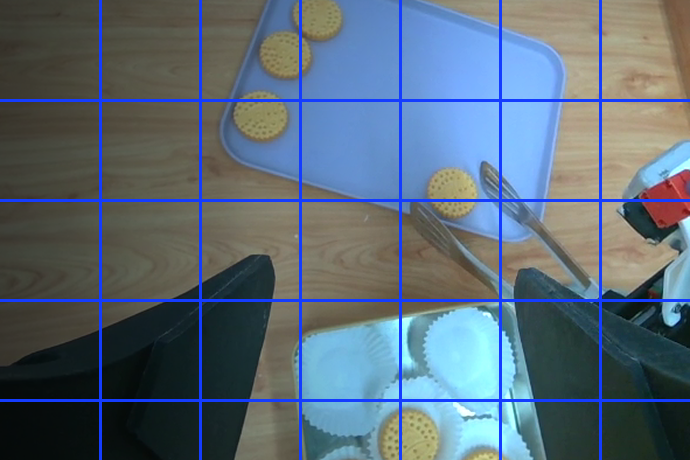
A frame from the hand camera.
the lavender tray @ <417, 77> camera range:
0.50 m
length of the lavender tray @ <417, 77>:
0.32 m
